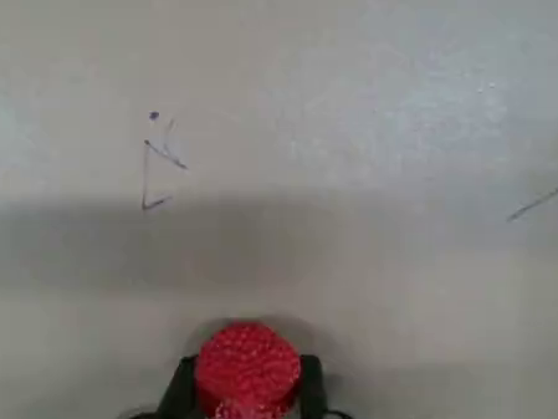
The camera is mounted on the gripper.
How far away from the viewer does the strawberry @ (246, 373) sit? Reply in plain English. The distance from the camera to the strawberry @ (246, 373) comes out to 134 mm.
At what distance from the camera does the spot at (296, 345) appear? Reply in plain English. The spot at (296, 345) has a depth from the camera of 158 mm.
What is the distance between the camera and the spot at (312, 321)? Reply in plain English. The depth of the spot at (312, 321) is 158 mm.
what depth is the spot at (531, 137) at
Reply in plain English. The spot at (531, 137) lies at roughly 152 mm from the camera.
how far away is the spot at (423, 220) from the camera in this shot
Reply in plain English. The spot at (423, 220) lies at roughly 155 mm from the camera.
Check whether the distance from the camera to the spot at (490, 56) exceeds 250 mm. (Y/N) N
